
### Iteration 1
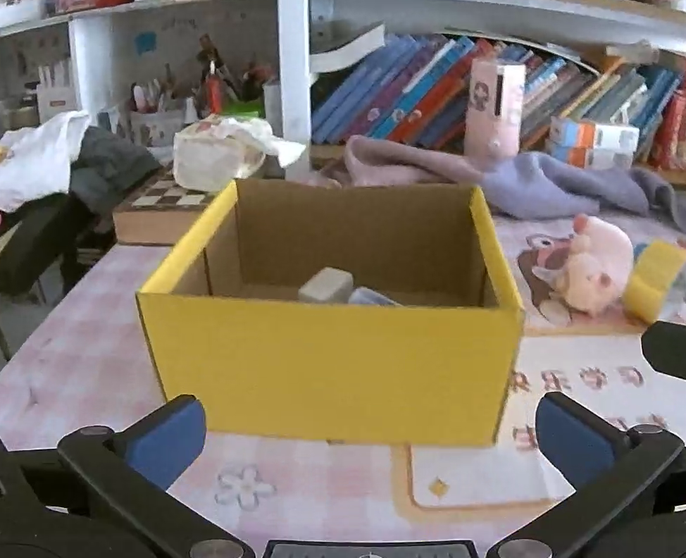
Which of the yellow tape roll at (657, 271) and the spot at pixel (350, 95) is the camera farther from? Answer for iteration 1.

The spot at pixel (350, 95).

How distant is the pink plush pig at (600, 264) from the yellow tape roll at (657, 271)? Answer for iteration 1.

Approx. 2.3 inches.


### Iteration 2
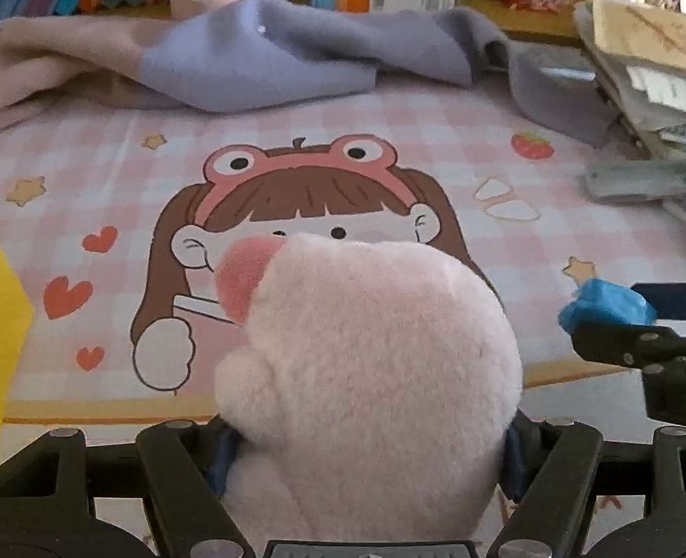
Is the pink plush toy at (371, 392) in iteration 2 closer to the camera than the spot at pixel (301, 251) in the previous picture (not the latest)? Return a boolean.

True

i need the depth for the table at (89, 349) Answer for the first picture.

Approx. 17.8 inches.

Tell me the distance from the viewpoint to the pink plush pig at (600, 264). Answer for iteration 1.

Approx. 18.5 inches.

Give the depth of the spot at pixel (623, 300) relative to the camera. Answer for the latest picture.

Approx. 8.7 inches.

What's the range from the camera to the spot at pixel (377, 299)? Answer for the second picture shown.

Approx. 4.2 inches.

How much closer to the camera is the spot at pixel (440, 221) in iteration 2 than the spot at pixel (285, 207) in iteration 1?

6.5 inches.

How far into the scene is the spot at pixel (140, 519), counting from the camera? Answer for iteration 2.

Approx. 7.9 inches.

